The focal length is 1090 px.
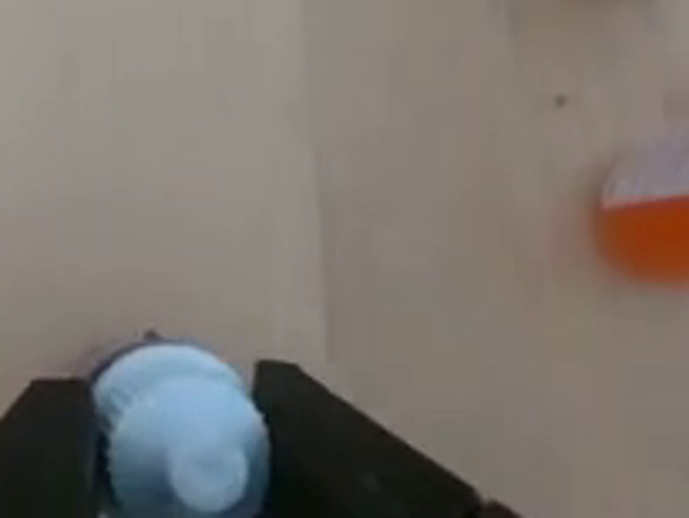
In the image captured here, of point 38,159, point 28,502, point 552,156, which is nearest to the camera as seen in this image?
point 28,502

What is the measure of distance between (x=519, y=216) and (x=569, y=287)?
11 millimetres

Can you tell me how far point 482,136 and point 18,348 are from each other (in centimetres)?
6.3

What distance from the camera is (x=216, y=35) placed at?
13.3 cm

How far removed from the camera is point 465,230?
0.142m

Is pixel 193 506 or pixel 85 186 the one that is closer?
pixel 193 506

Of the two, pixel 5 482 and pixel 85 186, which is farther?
pixel 85 186

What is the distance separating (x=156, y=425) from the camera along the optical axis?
0.090m

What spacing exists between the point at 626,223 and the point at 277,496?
2.79 inches

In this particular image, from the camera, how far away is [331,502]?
77 mm

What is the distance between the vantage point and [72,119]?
0.127m

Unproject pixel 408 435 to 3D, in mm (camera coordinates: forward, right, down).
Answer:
(137, 7, 21)

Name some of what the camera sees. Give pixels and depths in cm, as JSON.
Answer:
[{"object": "tiny food coloring bottle", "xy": [179, 445], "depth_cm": 8.9}]

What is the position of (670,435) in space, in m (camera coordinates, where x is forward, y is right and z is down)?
(0.149, 0.039, 0.022)

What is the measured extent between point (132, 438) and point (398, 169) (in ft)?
0.200

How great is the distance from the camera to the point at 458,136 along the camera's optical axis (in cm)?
14.2

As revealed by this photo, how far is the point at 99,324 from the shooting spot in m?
0.126

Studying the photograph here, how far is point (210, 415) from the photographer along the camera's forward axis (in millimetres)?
90
